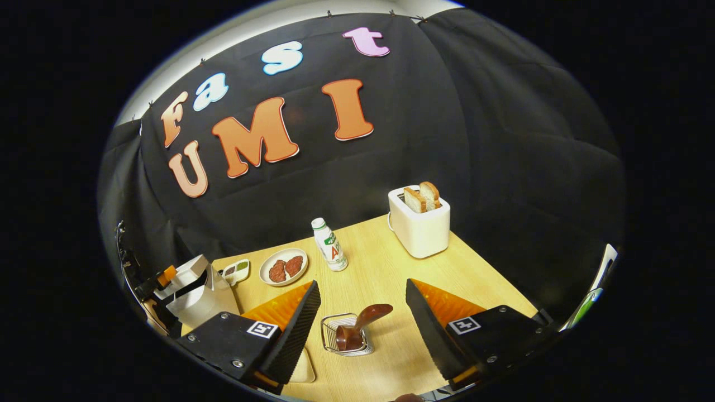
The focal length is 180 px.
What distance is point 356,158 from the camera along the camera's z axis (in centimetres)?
72.4

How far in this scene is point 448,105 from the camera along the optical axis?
65.2 centimetres

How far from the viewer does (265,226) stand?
789 mm

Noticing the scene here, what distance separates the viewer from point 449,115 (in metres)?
0.68

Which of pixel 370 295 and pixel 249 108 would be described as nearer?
pixel 370 295

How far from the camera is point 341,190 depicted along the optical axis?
0.77 m

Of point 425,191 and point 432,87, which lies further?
point 432,87

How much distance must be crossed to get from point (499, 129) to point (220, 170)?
1228mm

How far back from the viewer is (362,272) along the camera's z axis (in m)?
0.48

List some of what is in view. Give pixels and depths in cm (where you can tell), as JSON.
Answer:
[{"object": "white toaster", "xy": [419, 226], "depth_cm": 41.1}, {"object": "little sauce dish", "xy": [237, 271], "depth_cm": 59.1}, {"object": "wooden table", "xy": [391, 268], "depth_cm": 47.0}, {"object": "wire chopstick holder", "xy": [366, 349]}, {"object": "small bottle", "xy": [329, 251], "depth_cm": 48.3}, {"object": "pale dish", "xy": [304, 365]}]

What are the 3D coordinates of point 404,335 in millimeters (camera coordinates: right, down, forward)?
(93, 299, 260)

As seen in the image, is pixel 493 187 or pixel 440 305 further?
pixel 493 187

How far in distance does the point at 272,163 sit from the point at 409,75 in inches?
29.75

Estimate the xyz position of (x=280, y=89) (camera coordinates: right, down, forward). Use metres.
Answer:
(-0.323, -0.542, 0.537)

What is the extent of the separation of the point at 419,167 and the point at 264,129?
2.329 ft

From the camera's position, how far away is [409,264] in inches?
18.20

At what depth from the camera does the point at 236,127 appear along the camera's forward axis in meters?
0.56

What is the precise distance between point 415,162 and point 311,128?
0.48m
